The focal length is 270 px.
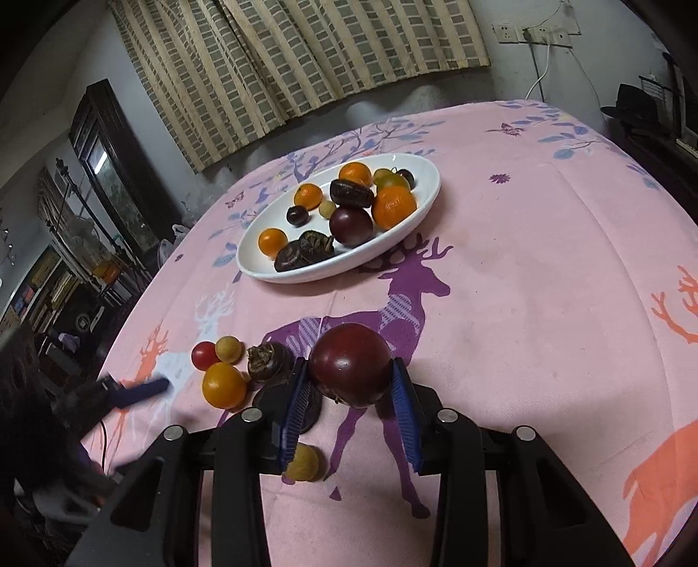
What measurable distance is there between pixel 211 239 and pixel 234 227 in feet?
0.186

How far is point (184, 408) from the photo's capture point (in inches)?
8.49

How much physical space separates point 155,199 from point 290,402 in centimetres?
178.0

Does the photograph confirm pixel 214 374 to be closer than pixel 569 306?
No

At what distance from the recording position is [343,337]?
0.375ft

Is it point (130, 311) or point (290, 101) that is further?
point (130, 311)

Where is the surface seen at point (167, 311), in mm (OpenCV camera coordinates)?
(-297, 24, 363)

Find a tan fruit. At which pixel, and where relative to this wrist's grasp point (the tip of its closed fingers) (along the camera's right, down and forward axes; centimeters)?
(304, 463), offset (-2.7, 5.7, -0.1)

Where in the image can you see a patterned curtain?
[306,57]

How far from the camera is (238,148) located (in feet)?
3.425

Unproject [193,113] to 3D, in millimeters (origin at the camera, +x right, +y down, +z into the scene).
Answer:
(-716, -833, 850)

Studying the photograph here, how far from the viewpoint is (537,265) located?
0.165 meters

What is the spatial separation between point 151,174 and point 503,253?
182.9 centimetres

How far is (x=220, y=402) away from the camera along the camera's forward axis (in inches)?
7.02

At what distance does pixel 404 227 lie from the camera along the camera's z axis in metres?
0.208

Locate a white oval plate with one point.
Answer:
(305, 231)

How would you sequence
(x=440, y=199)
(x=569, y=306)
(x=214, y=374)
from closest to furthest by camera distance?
(x=569, y=306) < (x=214, y=374) < (x=440, y=199)

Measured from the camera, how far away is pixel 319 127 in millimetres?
970

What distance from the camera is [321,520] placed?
11.4cm

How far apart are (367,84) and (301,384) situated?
3.296 feet

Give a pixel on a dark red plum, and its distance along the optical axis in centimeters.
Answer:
(350, 364), 10.6 centimeters
